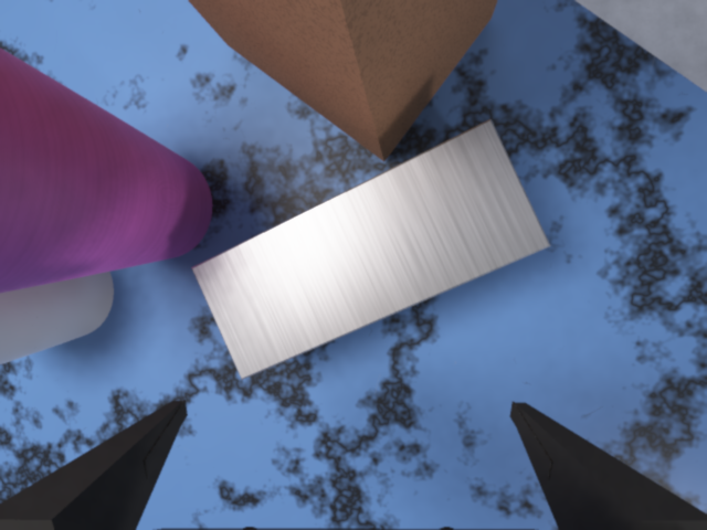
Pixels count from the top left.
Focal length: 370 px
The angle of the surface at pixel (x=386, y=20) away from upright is 0°.
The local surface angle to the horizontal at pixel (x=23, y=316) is 88°.
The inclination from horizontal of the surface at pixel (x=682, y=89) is 0°.
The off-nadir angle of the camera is 9°.
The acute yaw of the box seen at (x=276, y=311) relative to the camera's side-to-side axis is 25°.
